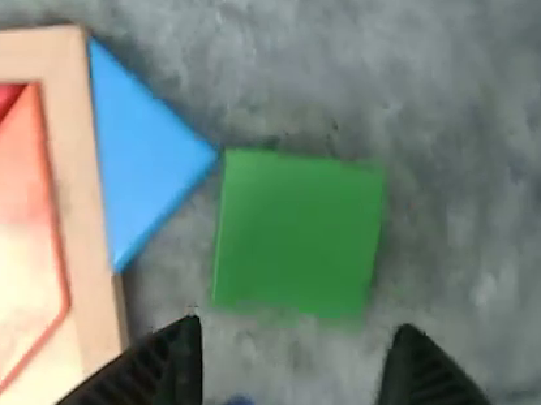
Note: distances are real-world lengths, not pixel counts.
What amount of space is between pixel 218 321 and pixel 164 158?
44 millimetres

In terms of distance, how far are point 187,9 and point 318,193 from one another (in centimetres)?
4.8

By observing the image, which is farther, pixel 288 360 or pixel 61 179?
pixel 288 360

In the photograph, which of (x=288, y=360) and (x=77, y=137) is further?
(x=288, y=360)

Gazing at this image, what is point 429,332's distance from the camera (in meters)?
0.144

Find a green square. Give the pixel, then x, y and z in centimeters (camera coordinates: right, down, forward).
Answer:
[297,231], at (0.6, 0.6, 12.9)

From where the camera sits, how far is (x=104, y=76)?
0.395 ft

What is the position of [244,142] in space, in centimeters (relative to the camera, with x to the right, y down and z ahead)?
(-0.6, -1.3, 13.4)

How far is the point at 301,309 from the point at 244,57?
57 millimetres

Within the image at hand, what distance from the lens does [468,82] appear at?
0.133 m

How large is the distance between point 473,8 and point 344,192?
4.7cm

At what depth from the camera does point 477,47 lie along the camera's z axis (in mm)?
132

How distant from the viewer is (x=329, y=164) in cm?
12.7

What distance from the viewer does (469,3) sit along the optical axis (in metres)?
0.130

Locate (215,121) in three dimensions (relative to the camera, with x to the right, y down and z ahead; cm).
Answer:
(-1.2, -1.8, 13.2)

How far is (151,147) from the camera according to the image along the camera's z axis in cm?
12.2

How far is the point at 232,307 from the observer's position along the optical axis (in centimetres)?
14.2
